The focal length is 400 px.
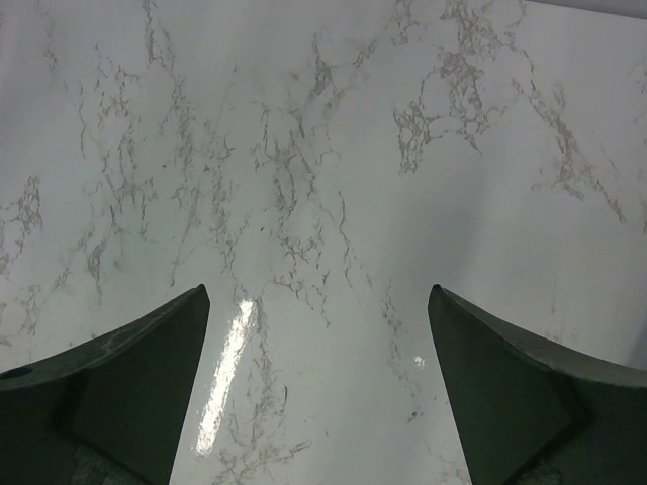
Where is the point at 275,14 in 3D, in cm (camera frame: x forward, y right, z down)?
(30.7, -3.6, -17.9)

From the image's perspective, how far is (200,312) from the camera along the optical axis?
0.141m

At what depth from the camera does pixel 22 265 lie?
0.337m

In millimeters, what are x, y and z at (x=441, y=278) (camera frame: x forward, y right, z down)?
(274, 83, 24)

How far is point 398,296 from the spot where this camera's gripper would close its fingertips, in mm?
142

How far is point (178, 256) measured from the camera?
0.311 meters

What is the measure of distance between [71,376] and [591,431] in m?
0.089

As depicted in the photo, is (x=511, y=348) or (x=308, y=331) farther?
(x=308, y=331)

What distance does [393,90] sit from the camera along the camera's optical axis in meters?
0.287

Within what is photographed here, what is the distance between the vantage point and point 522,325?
10.33 inches

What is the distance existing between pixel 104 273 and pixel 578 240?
355mm

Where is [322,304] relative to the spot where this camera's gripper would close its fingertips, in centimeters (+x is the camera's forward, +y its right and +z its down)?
(13.9, 0.3, 2.4)

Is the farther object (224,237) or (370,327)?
(224,237)

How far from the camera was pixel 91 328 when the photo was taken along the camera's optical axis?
0.322 m

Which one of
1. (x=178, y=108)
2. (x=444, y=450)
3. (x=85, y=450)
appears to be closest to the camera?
(x=85, y=450)

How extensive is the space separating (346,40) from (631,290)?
0.261 metres

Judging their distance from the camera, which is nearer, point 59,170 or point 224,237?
point 224,237

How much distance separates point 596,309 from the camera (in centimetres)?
25.4

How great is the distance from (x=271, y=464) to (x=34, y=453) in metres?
0.261

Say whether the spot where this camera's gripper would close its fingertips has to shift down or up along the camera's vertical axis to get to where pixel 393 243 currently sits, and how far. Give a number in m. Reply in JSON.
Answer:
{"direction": "up", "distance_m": 0.021}

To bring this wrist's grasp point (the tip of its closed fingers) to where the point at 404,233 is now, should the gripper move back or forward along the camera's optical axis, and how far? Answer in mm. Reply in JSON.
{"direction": "forward", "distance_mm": 131}

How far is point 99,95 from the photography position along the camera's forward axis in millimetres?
332

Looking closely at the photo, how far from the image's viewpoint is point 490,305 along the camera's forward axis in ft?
0.875

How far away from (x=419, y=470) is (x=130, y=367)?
0.808ft

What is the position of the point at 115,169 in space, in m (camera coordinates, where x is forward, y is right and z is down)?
(0.325, -0.171, -0.062)

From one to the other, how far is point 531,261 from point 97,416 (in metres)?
0.263

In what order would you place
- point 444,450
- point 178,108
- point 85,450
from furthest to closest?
point 178,108 → point 444,450 → point 85,450
